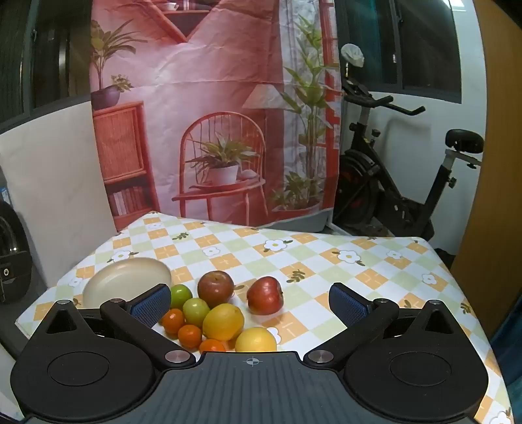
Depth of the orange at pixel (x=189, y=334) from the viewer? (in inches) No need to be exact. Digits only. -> 13
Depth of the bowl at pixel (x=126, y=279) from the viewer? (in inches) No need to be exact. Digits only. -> 19
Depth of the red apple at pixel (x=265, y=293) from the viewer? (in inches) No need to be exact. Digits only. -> 14
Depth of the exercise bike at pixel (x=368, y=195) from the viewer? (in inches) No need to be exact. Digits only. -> 52
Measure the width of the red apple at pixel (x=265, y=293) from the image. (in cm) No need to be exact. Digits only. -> 6
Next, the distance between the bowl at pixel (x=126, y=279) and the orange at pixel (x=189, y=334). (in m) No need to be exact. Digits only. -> 0.23
